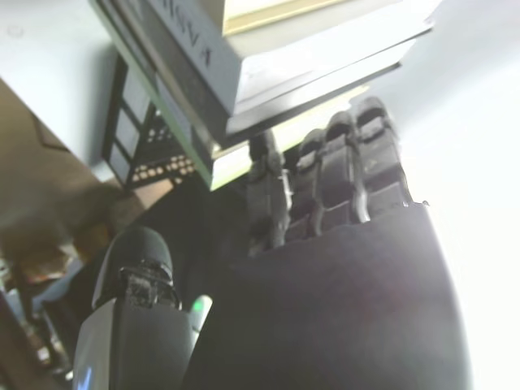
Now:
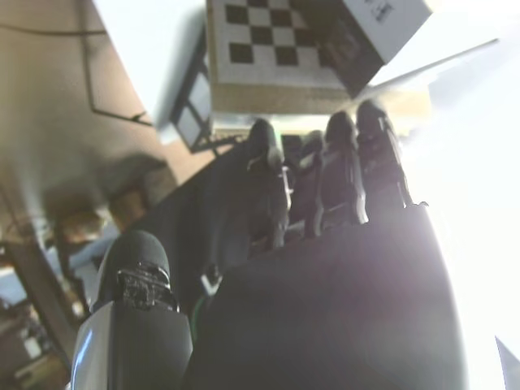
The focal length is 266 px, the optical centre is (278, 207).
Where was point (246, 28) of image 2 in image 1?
moved
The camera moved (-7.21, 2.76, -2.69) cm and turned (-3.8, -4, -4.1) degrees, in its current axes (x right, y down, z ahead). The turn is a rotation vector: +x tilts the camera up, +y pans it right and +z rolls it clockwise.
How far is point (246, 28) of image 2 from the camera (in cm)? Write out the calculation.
In image 1: it moved, so can't triangulate
Estimated depth ≈ 18.0 cm
